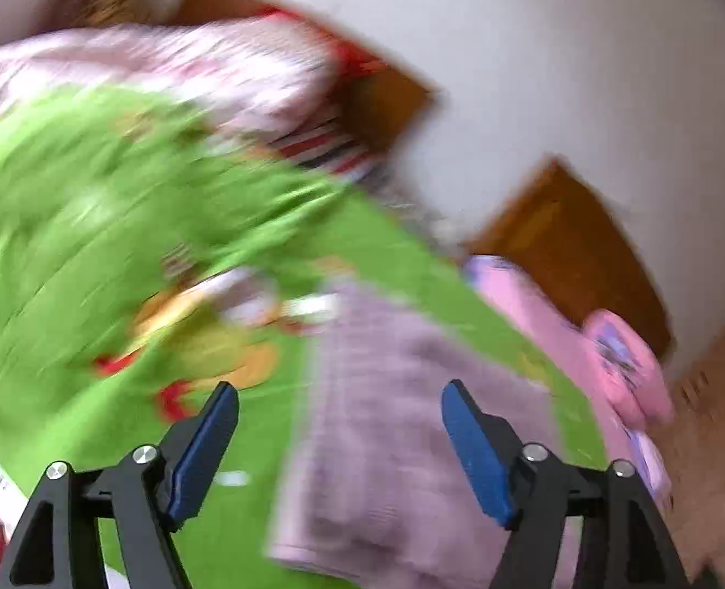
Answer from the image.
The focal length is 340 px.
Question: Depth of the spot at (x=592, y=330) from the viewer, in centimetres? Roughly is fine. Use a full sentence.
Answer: The distance from the camera to the spot at (x=592, y=330) is 154 centimetres.

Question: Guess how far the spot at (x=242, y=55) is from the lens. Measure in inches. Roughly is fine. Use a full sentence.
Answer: The camera is separated from the spot at (x=242, y=55) by 37 inches.

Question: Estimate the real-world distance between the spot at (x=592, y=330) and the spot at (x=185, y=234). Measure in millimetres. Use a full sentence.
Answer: Measured in 3D, the distance from the spot at (x=592, y=330) to the spot at (x=185, y=234) is 1938 millimetres.

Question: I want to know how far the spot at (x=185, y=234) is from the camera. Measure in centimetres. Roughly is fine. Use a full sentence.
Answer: The distance from the camera to the spot at (x=185, y=234) is 25 centimetres.

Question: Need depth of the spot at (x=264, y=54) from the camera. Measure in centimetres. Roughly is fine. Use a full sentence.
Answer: In this image, the depth of the spot at (x=264, y=54) is roughly 95 centimetres.

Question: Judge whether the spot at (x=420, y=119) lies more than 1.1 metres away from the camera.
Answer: Yes.

